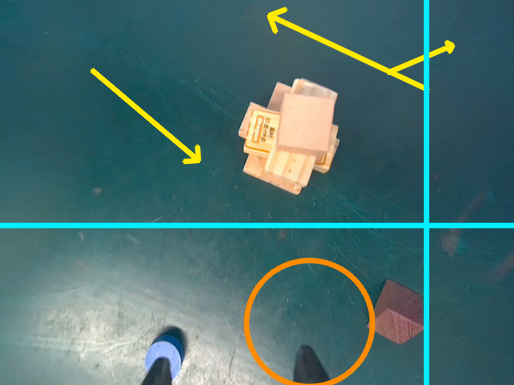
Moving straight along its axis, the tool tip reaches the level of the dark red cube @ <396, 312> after 0.112 m.
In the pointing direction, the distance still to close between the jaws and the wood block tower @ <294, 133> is 0.115 m.
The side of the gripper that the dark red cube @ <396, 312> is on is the right.
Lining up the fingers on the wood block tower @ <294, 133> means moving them 0.047 m right and 0.033 m up.
